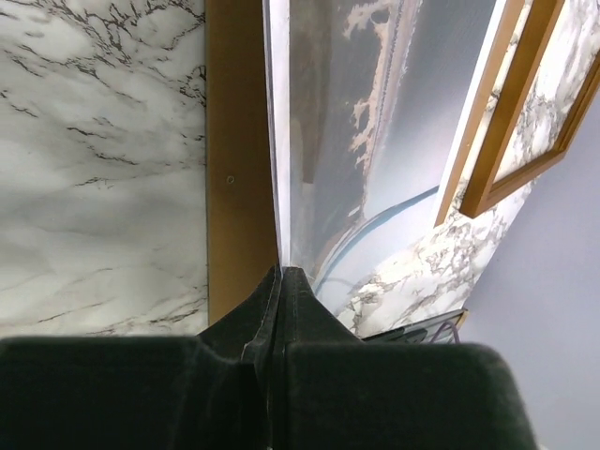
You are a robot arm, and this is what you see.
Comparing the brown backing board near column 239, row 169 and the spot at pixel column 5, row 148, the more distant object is the brown backing board near column 239, row 169.
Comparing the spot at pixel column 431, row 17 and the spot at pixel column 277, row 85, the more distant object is the spot at pixel column 431, row 17.
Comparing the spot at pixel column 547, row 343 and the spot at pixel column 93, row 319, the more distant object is the spot at pixel column 547, row 343.
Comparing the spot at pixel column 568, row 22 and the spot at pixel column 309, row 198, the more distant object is the spot at pixel column 568, row 22.
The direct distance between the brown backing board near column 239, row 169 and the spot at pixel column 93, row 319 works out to 10.5 centimeters.
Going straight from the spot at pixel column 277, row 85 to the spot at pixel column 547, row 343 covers 73.7 centimeters.
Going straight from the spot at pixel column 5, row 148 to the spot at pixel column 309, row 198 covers 16.0 centimeters.
